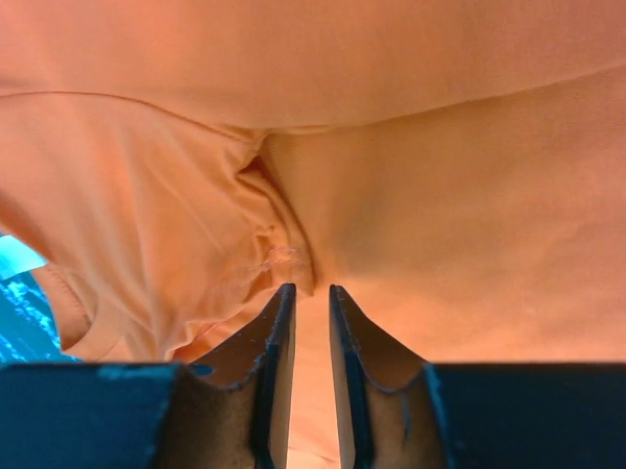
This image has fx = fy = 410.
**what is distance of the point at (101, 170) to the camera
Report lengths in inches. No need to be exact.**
7 in

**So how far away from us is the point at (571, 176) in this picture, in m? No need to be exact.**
0.11 m

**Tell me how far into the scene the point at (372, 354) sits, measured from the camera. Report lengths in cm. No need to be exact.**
9 cm

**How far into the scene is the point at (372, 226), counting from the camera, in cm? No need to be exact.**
14 cm

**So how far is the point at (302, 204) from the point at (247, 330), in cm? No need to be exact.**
6 cm

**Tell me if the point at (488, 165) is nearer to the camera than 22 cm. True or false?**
True

